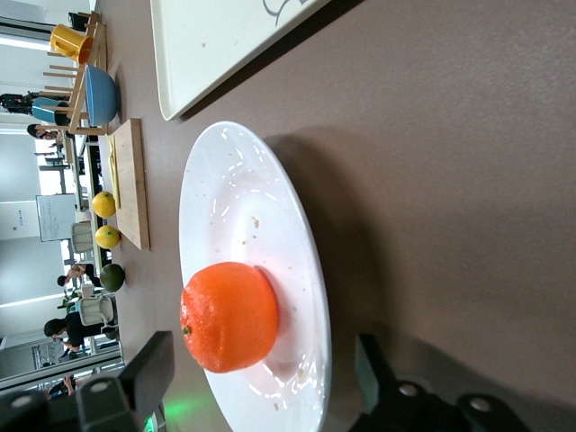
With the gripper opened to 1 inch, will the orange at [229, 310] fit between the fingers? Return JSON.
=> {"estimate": false}
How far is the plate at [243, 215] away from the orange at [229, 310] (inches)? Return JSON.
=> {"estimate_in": 3.3}
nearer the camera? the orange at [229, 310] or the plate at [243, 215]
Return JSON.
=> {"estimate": "orange"}
